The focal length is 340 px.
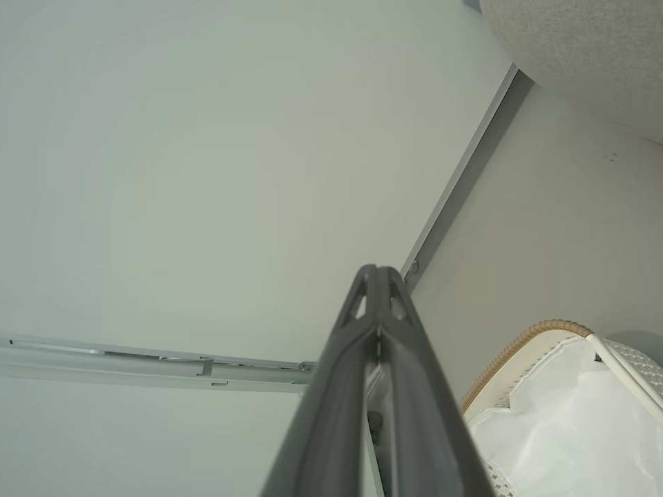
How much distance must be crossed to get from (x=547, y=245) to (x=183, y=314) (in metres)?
0.794

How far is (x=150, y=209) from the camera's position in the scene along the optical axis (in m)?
0.686

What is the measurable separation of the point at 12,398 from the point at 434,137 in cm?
96.9

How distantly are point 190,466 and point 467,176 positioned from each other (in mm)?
865

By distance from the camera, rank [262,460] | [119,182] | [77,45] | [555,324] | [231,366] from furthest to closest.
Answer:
[231,366] > [262,460] > [119,182] > [77,45] > [555,324]

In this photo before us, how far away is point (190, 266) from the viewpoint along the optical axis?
772mm

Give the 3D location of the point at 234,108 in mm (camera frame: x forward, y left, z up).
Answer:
(606, 167, 244)

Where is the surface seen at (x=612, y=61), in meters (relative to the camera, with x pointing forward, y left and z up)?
(0.206, -0.190, 0.128)

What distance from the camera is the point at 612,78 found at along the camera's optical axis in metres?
0.219

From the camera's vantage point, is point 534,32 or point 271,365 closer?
point 534,32

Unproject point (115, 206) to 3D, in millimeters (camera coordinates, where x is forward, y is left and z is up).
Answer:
(672, 402, 80)

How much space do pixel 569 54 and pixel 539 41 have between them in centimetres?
3.5

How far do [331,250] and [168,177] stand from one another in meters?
0.360

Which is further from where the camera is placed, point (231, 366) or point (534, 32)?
point (231, 366)

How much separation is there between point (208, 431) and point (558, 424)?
67.0 centimetres

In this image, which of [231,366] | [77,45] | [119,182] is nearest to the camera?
[77,45]

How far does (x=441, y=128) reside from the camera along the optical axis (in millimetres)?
660

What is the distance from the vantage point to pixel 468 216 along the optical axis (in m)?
0.762

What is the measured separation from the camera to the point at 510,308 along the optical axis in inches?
23.24

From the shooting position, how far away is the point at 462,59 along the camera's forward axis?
59.1 centimetres

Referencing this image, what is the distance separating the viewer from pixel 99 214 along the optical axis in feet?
2.216

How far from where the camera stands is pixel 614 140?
463 mm

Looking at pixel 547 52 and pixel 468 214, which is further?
pixel 468 214
